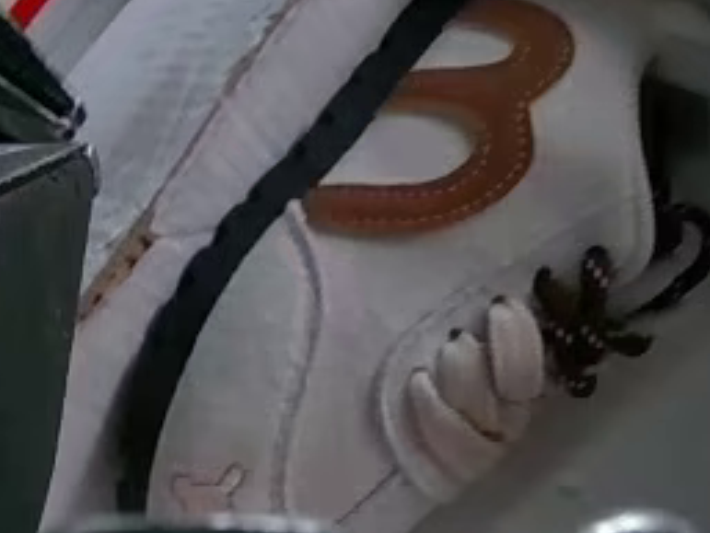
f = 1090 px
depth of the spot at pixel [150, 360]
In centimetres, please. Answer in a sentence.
The spot at pixel [150, 360] sits about 18 centimetres away.
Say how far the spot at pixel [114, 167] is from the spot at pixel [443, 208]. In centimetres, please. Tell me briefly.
About 6 centimetres apart.
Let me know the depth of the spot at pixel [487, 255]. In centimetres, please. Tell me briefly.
19 centimetres.
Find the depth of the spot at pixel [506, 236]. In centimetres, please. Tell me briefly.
Approximately 19 centimetres.
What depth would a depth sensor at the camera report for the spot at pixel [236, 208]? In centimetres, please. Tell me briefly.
Maybe 19 centimetres.
